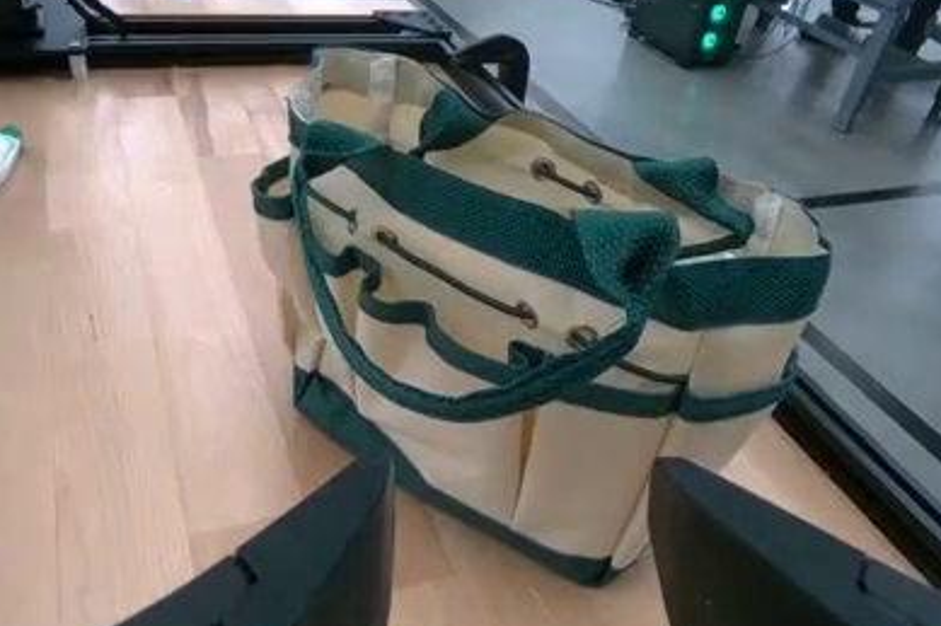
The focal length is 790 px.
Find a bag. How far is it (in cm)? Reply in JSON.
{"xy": [521, 291], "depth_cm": 23.5}
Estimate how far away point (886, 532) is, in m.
0.356
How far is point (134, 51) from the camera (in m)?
0.644
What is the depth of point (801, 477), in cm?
37.9
